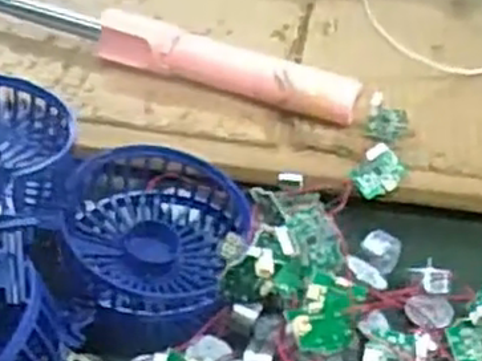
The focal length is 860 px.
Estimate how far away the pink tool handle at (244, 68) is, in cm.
52.5
